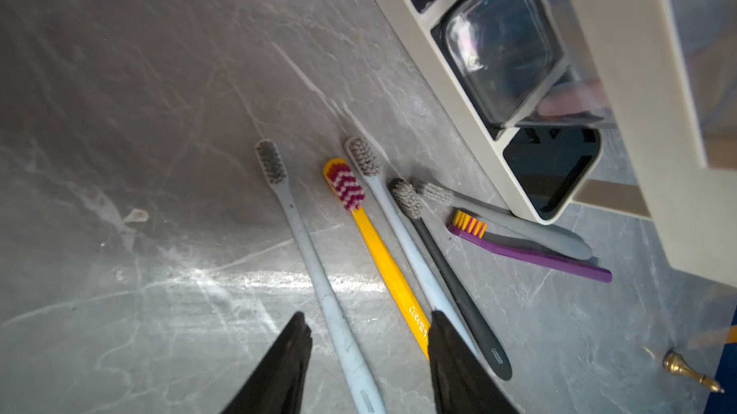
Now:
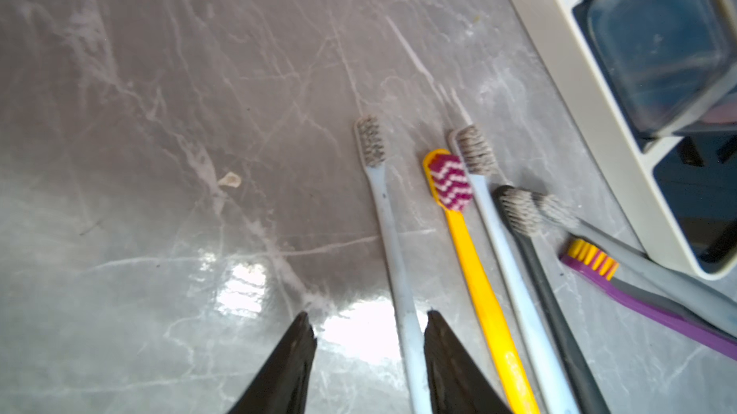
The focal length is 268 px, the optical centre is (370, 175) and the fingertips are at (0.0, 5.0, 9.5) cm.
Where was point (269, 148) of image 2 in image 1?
[173, 180]
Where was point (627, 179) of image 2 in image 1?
[489, 160]
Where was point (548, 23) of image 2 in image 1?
[415, 40]
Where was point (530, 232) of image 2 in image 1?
[415, 215]
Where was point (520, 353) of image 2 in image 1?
[423, 304]
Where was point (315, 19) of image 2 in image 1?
[199, 51]
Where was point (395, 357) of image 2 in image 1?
[323, 331]
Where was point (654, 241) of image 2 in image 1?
[513, 202]
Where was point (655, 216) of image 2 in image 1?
[509, 185]
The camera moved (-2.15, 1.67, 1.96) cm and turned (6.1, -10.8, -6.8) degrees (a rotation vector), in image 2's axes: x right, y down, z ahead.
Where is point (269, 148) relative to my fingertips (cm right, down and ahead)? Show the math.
Same point in image 1: (173, 180)
Lens distortion: small
With the camera's turn undone = (173, 180) rotated by (-6.1, 10.8, 6.8) degrees = (241, 188)
Disparity in y = 188 - 148 = 40 px
Pixels from centre = 188 - 175 = 13 px
Depth = (focal length * move down - pixels from centre * move ahead) / disparity = (268 * 1.67 - 13 * 1.96) / 40 = (447.56 - 25.48) / 40 = 422.08 / 40 = 10.6 cm
Right of the camera = (x - centre x) * depth / focal length = (269 - 370) * 10.6 / 268 = -4.0 cm
Down from the camera = (y - centre y) * depth / focal length = (148 - 175) * 10.6 / 268 = -1.1 cm
Offset = (right, down, depth) - fingertips = (-4.0, -1.1, 10.6) - (0.0, 5.0, 9.5) = (-4.0, -6.1, 1.1) cm
Is that point where the fingertips would close? no
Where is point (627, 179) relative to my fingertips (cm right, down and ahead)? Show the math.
Same point in image 1: (489, 160)
Lens distortion: small
With the camera's turn undone = (489, 160) rotated by (-6.1, 10.8, 6.8) degrees = (556, 208)
Disparity in x = 556 - 627 = -71 px
Pixels from centre = 556 - 370 = 186 px
Depth = (focal length * move right - pixels from centre * move ahead) / disparity = (268 * (-2.15) - 186 * 1.96) / (-71) = (-576.2 - 364.56) / (-71) = -940.76 / (-71) = 13.3 cm
Right of the camera = (x - centre x) * depth / focal length = (627 - 370) * 13.3 / 268 = 12.8 cm
Down from the camera = (y - centre y) * depth / focal length = (179 - 175) * 13.3 / 268 = 0.2 cm
Offset = (right, down, depth) - fingertips = (12.8, 0.2, 13.3) - (0.0, 5.0, 9.5) = (12.8, -4.8, 3.8) cm
Is that point where the fingertips would close? no
